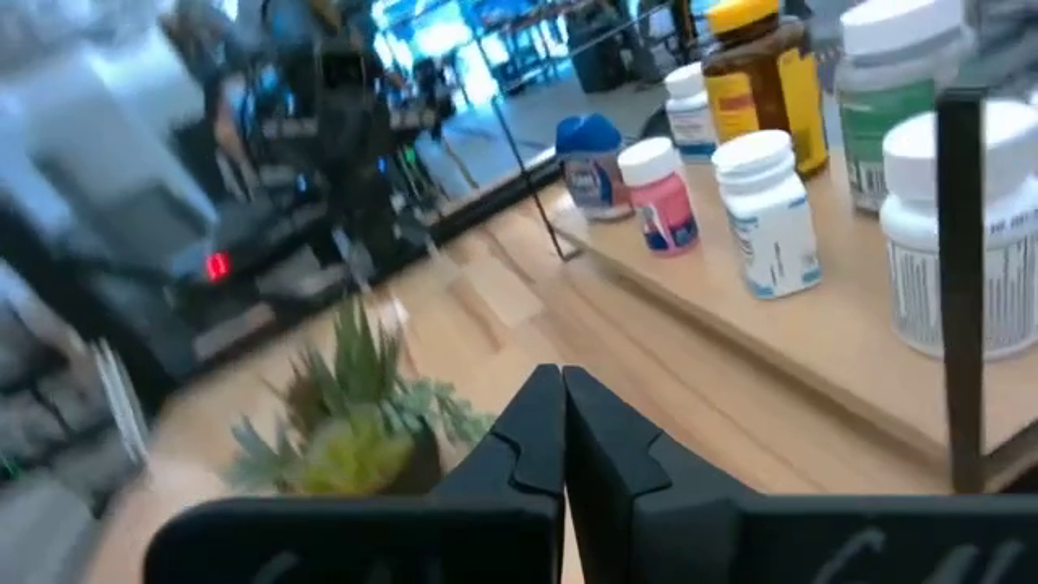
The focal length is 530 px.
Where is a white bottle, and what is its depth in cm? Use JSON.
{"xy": [754, 161], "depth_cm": 26.7}
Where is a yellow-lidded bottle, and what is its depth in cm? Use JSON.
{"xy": [758, 59], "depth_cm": 35.0}
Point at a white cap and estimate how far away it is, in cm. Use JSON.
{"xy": [1011, 115], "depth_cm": 18.9}
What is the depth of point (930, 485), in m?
0.229
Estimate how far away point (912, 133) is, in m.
0.201
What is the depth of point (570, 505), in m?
0.093
